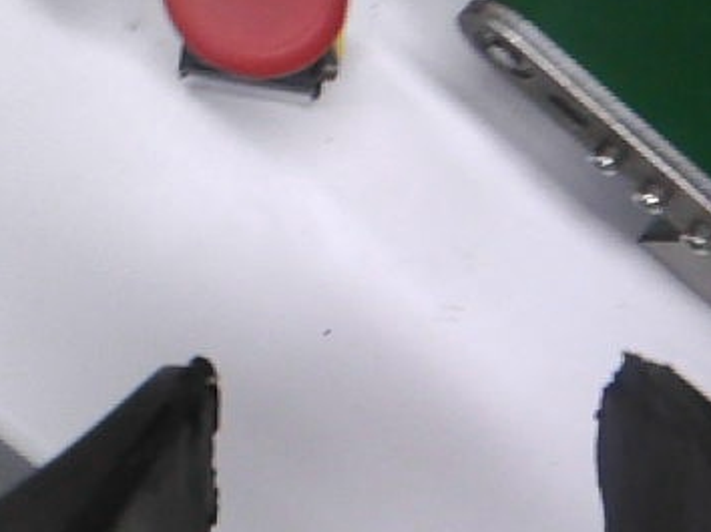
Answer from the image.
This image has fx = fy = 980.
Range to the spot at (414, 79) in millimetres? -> 277 millimeters
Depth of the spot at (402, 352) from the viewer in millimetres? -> 279 millimeters
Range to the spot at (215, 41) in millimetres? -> 200 millimeters
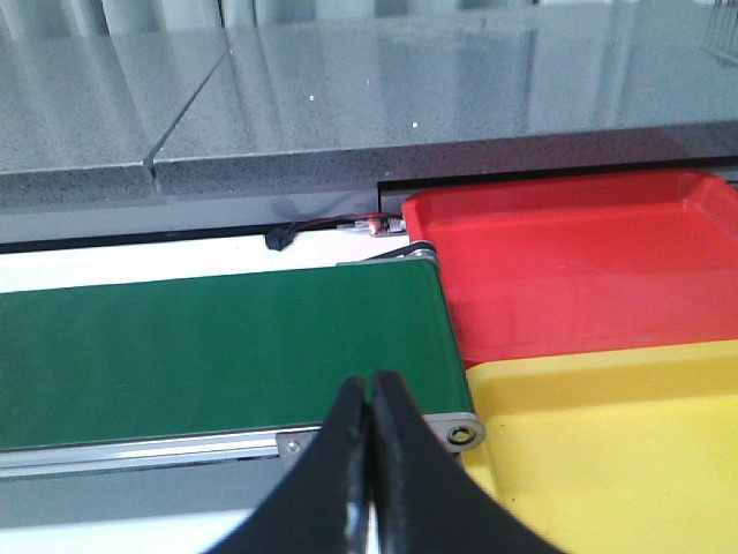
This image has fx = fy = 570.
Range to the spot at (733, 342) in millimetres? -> 392 millimeters
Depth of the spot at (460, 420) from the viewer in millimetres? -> 307 millimeters
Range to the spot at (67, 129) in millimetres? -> 645 millimeters
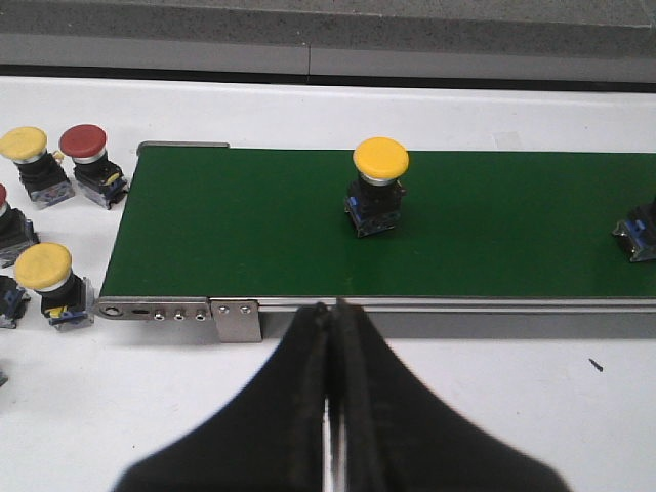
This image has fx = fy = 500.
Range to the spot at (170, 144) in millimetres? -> 440 millimeters
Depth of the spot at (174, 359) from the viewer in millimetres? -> 396 millimeters
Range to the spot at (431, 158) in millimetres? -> 447 millimeters
